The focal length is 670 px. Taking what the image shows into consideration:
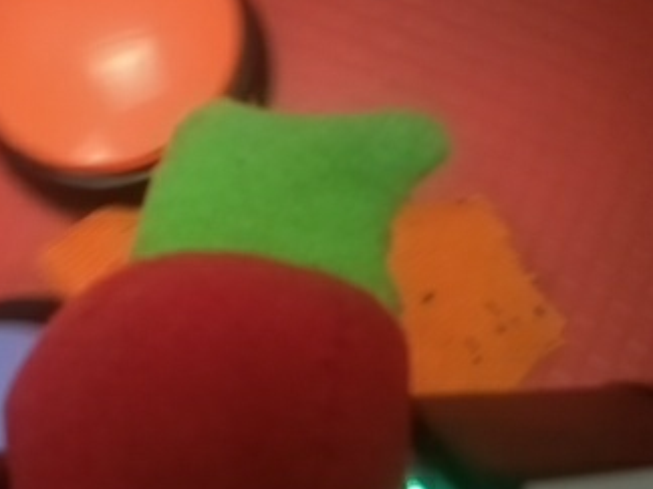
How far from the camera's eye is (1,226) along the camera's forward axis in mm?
196

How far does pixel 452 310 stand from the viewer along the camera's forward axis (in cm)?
18.0

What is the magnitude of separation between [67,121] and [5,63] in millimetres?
25

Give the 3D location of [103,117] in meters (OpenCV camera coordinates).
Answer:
(-0.058, -0.034, 0.169)

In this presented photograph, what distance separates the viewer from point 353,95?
0.208m

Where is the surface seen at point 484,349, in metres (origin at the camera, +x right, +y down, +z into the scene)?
(0.041, 0.027, 0.180)

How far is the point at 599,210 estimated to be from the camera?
0.687 ft

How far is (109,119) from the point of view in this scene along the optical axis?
0.556 feet

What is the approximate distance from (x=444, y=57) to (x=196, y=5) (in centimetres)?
8.0

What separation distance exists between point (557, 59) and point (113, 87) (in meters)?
0.135

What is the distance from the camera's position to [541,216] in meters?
0.207

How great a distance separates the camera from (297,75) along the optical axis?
20.8 cm

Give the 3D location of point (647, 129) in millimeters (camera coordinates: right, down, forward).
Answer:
(97, -35, 215)

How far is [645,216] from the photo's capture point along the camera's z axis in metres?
0.210

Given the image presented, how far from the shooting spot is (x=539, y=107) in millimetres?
213
